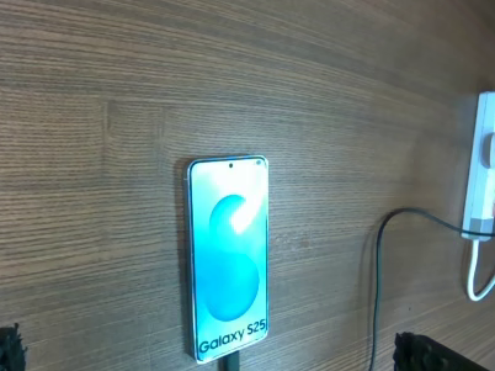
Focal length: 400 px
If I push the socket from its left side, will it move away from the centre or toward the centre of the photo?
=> away from the centre
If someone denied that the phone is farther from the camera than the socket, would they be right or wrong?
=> right
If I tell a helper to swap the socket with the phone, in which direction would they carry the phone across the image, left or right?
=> right
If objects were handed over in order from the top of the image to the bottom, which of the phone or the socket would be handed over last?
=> the phone
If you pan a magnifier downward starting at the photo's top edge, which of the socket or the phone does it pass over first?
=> the socket
